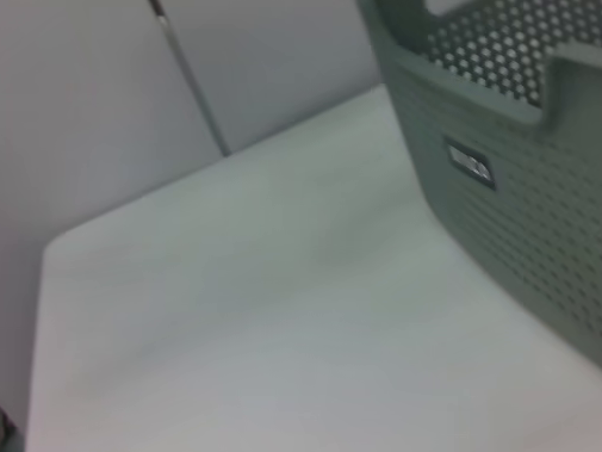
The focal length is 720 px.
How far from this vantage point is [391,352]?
1.506 feet

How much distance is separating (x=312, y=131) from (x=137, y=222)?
0.700 ft

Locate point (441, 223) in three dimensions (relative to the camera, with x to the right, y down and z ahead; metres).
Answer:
(0.108, -0.002, 0.553)

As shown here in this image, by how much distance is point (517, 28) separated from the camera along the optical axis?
0.568m

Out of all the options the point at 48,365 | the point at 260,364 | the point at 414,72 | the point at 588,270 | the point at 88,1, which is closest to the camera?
the point at 588,270

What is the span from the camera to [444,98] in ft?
1.304

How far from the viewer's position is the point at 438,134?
0.440 meters

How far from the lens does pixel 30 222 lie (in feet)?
2.629

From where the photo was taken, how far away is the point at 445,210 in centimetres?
51.1

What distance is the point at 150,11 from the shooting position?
732 millimetres

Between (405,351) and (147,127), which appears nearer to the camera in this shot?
(405,351)

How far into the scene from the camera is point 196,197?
2.505ft

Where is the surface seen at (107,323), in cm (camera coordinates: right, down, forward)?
(-16.4, 8.3, 61.6)

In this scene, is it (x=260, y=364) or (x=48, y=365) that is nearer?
(x=260, y=364)

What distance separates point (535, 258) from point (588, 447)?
9.7 centimetres

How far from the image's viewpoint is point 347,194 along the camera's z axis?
648mm

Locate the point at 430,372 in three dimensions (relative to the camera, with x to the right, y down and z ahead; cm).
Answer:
(7.8, 8.8, 43.3)

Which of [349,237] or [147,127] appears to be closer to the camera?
[349,237]

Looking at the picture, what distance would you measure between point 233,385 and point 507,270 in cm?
19.6

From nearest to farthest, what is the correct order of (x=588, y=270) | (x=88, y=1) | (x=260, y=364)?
(x=588, y=270) → (x=260, y=364) → (x=88, y=1)

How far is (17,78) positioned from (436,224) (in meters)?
0.449

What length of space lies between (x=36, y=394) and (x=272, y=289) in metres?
0.201

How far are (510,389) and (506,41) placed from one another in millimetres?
293
